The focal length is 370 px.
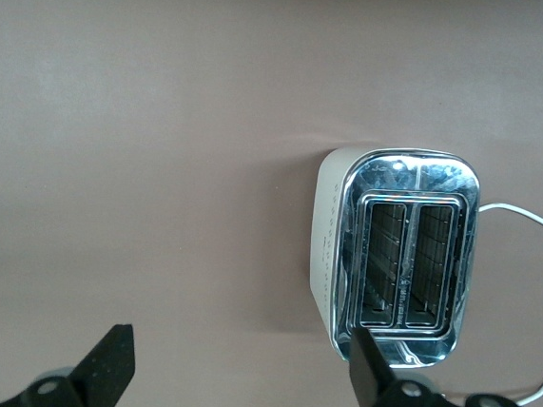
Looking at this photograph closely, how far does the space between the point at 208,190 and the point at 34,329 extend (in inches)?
14.02

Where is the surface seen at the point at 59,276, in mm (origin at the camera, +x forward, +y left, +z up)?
(564, 328, -113)

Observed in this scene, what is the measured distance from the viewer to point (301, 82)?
535 mm

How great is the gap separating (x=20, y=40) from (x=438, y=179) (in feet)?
1.888

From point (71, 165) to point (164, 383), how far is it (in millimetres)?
377

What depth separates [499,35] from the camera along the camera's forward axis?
21.20 inches

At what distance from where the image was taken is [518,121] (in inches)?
22.09

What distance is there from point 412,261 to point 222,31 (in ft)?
1.303

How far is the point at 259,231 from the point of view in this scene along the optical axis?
0.569 m

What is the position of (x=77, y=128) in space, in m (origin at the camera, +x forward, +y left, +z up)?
(0.529, 0.282, 0.108)

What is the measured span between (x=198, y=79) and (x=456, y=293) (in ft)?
1.425

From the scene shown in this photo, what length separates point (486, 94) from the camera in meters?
0.552

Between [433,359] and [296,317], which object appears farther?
[296,317]

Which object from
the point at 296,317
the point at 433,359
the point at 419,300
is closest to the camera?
the point at 433,359

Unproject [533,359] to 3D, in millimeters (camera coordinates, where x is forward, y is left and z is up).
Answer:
(632, -451, -270)

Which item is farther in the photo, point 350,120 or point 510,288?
point 510,288

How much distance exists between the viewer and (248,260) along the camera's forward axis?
22.67 inches

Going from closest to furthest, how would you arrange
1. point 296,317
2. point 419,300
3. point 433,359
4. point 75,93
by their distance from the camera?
point 433,359, point 419,300, point 75,93, point 296,317

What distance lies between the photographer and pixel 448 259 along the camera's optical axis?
408 mm

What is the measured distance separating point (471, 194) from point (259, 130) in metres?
0.294

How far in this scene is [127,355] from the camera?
145mm

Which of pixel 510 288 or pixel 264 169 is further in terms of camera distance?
pixel 510 288

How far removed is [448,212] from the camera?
40.2 centimetres
